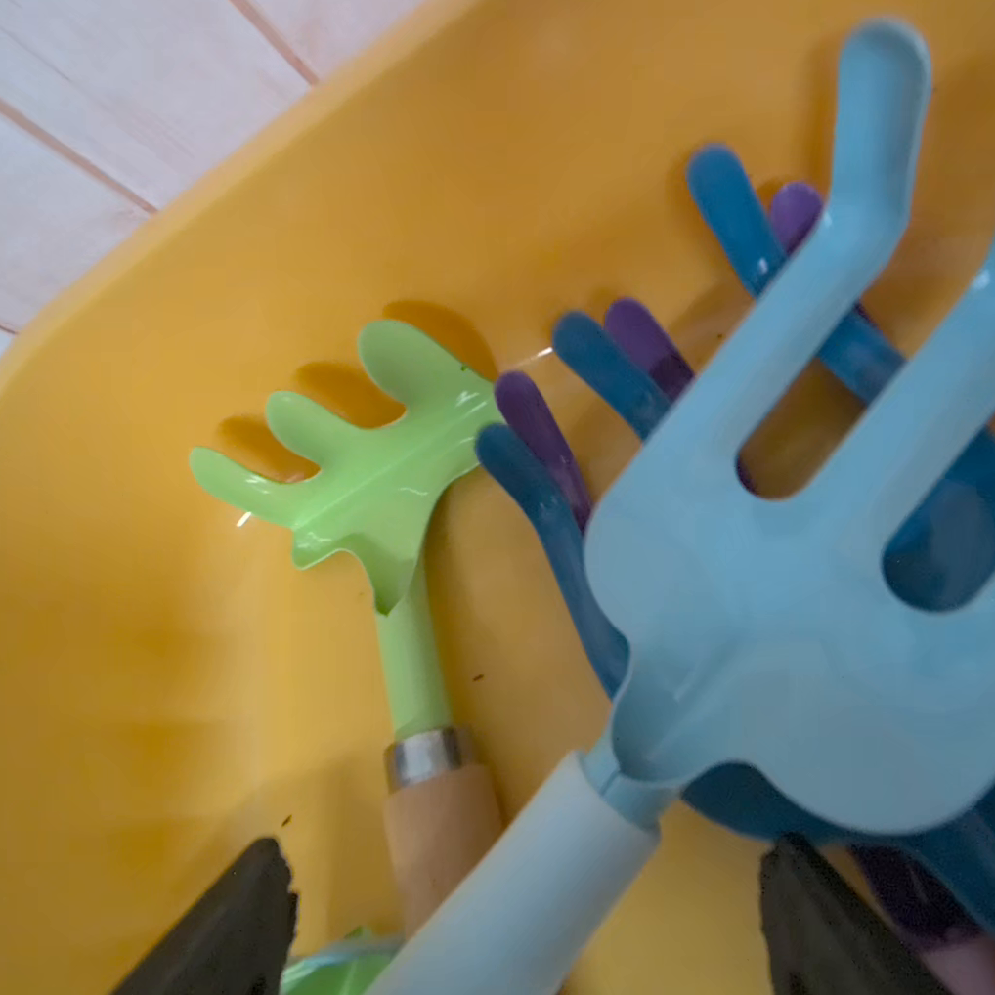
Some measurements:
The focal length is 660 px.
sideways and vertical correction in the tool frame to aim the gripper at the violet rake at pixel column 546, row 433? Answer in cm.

0.2 centimetres to the right, 4.0 centimetres up.

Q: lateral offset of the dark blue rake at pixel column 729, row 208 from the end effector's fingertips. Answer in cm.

3.4 centimetres to the right.

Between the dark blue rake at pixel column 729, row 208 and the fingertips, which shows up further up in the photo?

The dark blue rake at pixel column 729, row 208.

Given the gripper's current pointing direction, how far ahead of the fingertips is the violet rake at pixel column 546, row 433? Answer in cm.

6.2 centimetres.

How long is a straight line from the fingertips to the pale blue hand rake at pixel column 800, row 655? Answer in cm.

4.8 centimetres.

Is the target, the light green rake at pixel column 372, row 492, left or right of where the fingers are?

Left.

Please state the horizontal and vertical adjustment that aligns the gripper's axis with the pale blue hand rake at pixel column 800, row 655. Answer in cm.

3.8 centimetres to the right, 2.8 centimetres up.

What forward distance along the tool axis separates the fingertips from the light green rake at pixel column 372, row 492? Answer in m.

0.082 metres.

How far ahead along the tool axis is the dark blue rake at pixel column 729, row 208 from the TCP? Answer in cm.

6.3 centimetres.

